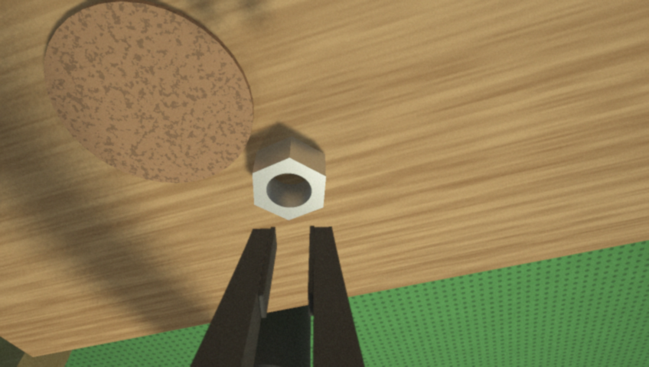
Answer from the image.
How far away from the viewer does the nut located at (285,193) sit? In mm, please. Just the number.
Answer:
235
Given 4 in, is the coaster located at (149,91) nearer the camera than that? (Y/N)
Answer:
N
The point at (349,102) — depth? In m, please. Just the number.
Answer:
0.208
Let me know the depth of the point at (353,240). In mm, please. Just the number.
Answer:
275
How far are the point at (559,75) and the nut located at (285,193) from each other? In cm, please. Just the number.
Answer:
15.5
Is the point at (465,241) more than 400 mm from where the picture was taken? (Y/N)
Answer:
N
